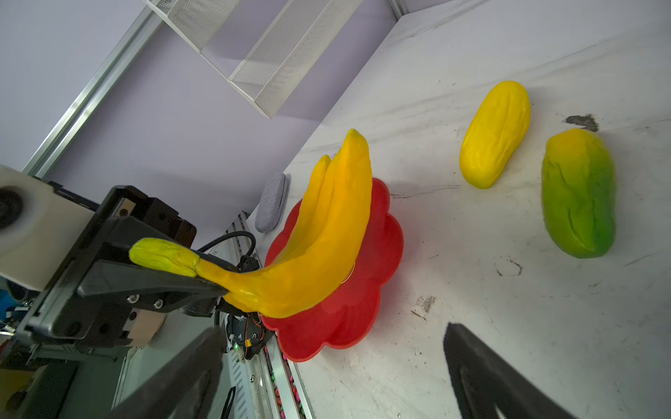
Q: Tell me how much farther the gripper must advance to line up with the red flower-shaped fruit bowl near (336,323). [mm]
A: 142 mm.
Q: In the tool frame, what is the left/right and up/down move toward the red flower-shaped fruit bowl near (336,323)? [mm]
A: 9 mm right / 177 mm down.
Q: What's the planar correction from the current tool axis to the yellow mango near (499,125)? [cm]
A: 19.0 cm right / 4.1 cm up.
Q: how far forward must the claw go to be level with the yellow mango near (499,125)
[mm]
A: 205 mm.
